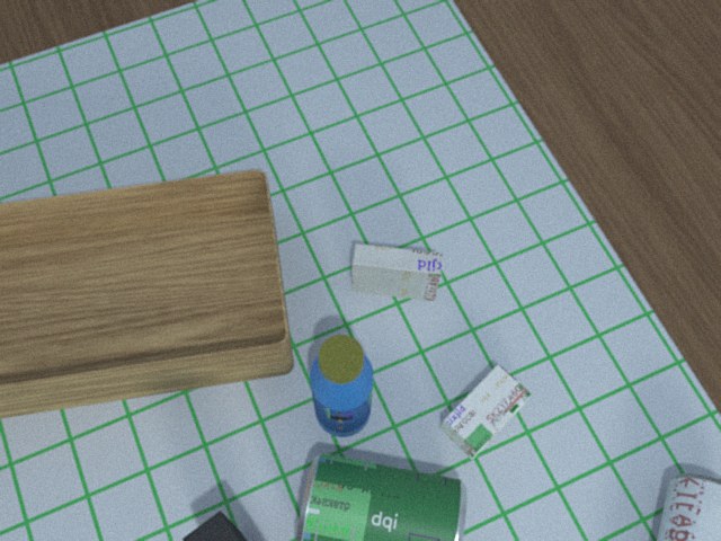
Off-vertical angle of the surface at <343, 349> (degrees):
90
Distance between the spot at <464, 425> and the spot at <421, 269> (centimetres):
12
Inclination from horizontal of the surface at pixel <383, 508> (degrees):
2
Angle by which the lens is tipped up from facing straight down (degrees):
25
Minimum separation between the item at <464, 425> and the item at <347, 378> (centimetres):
6
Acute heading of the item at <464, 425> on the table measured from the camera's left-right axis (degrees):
45
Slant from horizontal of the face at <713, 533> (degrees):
0
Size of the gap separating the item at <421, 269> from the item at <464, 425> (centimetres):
8
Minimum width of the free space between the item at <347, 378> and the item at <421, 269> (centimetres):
8
